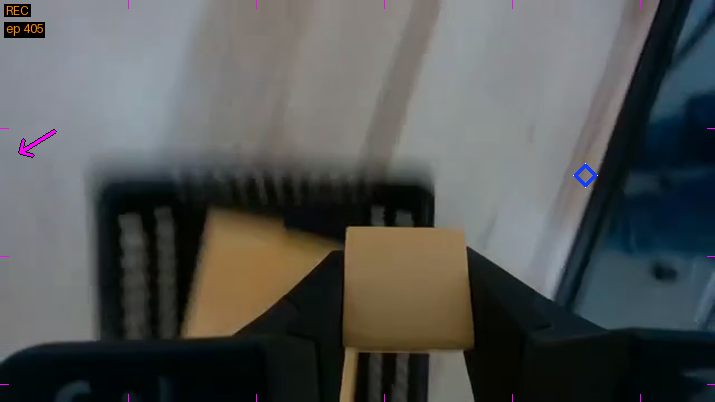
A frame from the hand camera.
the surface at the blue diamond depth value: 22.0 centimetres
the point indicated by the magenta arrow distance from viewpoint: 15.4 centimetres
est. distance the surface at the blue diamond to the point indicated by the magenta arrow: 29.1 centimetres
